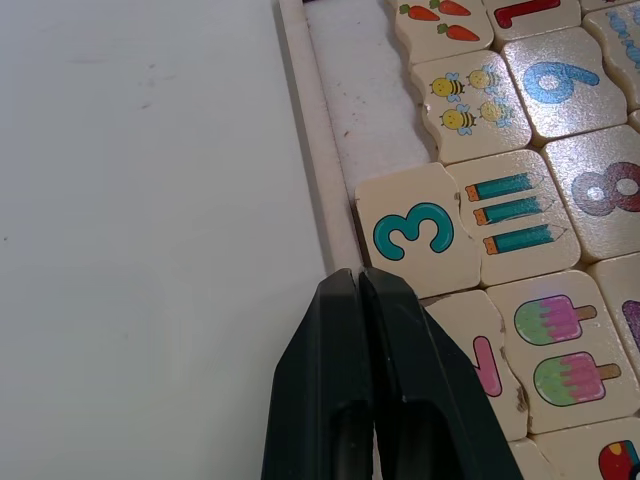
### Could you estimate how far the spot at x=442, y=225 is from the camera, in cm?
Around 10.8 cm.

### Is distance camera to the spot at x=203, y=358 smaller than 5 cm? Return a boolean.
False

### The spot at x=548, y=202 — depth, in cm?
Around 10.7 cm.

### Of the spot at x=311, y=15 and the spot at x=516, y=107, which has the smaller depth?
The spot at x=516, y=107.

